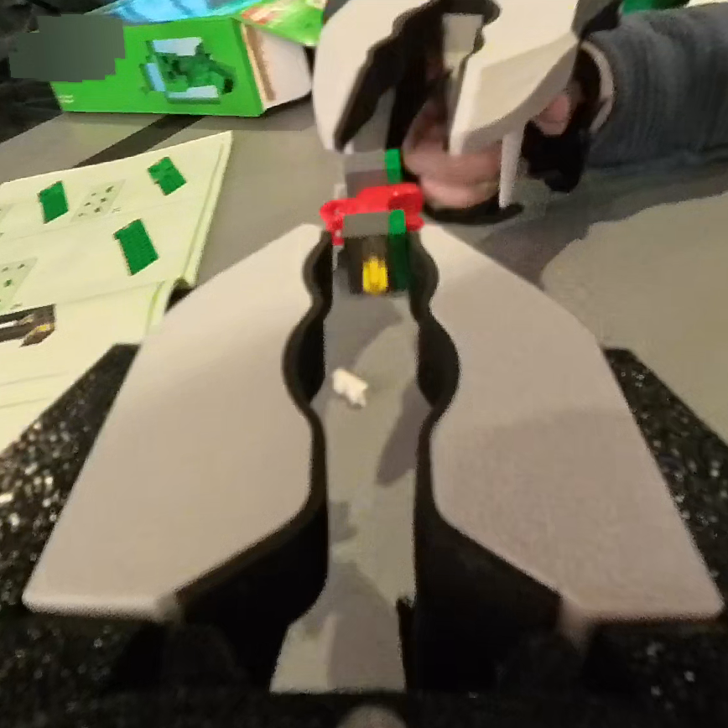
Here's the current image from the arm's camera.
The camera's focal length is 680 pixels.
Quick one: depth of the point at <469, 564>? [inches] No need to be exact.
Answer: 3 in
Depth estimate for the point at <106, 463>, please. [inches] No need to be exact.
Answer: 3 in
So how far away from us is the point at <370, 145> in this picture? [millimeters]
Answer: 218 mm
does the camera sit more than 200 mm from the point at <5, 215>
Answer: Yes
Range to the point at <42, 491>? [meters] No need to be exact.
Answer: 0.08 m
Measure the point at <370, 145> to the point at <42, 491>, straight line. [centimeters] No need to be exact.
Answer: 17 cm
